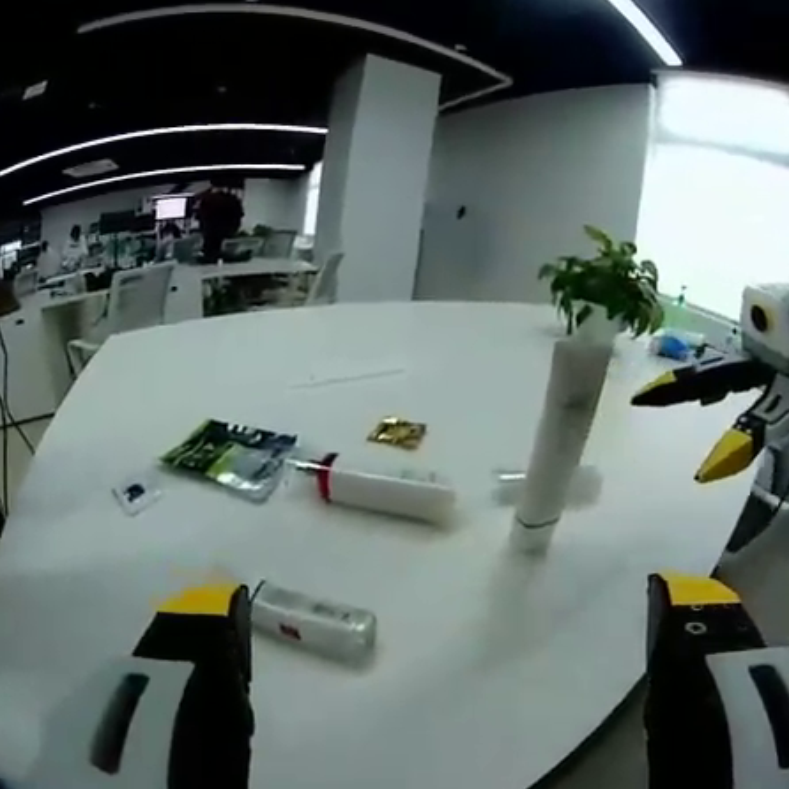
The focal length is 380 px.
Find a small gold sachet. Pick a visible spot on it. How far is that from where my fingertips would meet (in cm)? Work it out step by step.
Where the fingertips would meet: at (439, 554), depth ≈ 12.4 cm
Small gold sachet: at (397, 434), depth ≈ 47.2 cm
Ahead = object depth - fingertip depth = 47.2 - 12.4 = 34.8 cm
Right of the fingertips ≈ -6.0 cm
Down from the fingertips ≈ -2.0 cm
Distance = √(ahead² + right² + down²) = √(34.8² + (-6.0)² + (-2.0)²) = 35.4 cm
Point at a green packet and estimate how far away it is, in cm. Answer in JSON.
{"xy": [232, 455], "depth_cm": 37.2}
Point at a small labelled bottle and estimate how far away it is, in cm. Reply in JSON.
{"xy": [312, 618], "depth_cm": 20.0}
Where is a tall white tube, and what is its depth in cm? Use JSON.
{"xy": [559, 443], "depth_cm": 26.5}
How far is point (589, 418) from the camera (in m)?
0.271
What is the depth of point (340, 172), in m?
2.530
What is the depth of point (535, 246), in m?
2.878
